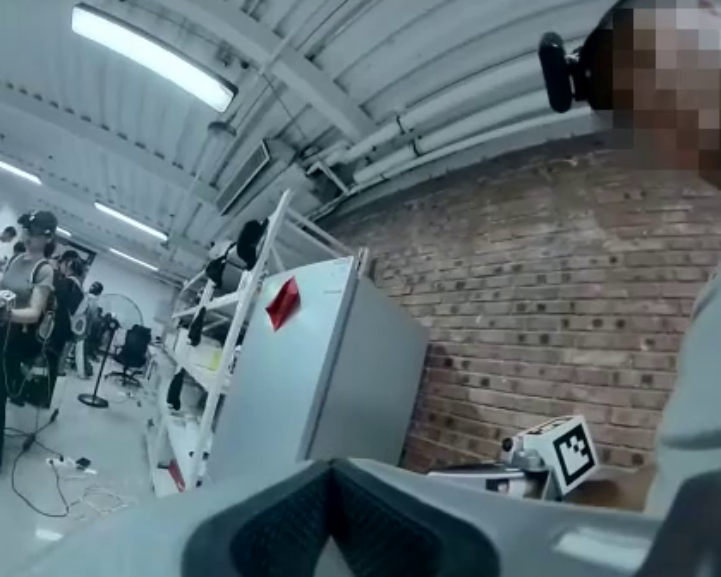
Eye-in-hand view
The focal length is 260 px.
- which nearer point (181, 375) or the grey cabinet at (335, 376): the grey cabinet at (335, 376)
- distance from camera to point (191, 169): 2451 mm
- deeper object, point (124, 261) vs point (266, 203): point (124, 261)
